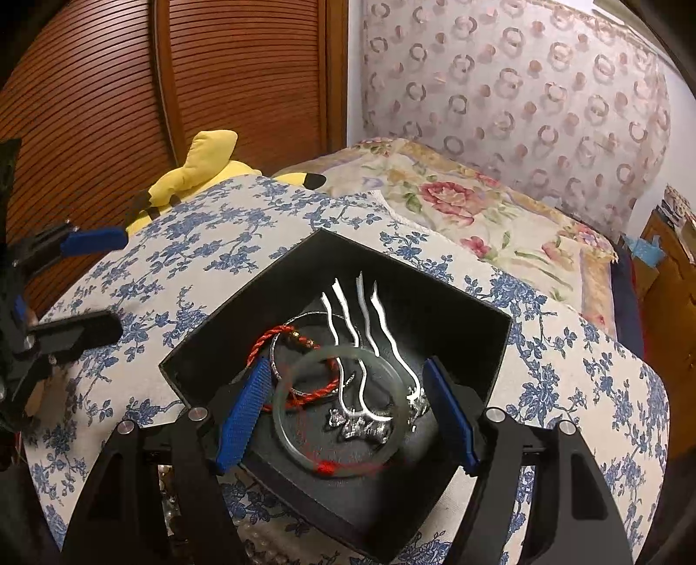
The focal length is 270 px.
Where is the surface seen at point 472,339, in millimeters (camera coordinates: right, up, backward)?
(71, -26, -139)

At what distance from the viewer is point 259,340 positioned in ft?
0.519

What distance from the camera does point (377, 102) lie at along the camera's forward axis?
5.589ft

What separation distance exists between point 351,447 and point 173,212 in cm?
36.5

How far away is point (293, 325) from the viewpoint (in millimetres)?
175

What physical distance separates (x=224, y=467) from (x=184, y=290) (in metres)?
0.194

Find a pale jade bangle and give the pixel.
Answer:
(287, 426)

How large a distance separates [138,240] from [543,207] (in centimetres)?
135.5

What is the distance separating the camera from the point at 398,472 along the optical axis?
0.389 feet

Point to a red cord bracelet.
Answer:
(265, 337)

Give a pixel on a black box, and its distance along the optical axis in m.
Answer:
[457, 300], 0.134 m

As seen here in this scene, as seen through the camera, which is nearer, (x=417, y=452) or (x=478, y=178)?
(x=417, y=452)

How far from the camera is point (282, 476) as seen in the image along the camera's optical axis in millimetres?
116

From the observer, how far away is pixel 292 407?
14.4 cm

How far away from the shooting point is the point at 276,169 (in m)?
1.016

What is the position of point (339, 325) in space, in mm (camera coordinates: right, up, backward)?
(-5, -21, -173)

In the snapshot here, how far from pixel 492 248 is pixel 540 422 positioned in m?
0.688

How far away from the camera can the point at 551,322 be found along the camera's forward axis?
0.607 feet

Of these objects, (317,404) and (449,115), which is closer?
(317,404)

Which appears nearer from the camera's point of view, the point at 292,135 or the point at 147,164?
the point at 147,164
